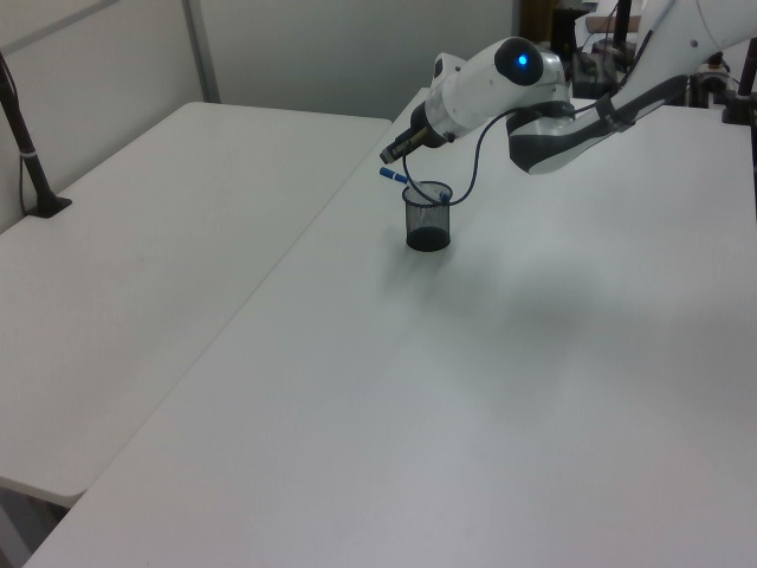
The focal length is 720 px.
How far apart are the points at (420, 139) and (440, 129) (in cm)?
5.8
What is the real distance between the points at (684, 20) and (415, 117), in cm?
40.7
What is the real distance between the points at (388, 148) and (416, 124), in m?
0.062
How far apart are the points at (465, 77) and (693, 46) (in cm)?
29.2
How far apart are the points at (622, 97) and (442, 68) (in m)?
0.276
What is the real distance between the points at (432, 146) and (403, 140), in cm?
4.9
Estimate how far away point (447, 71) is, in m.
1.085
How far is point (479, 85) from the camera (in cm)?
98.7
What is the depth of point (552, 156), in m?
1.027
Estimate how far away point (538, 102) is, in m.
1.026
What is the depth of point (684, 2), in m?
0.874
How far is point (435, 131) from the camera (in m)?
1.112
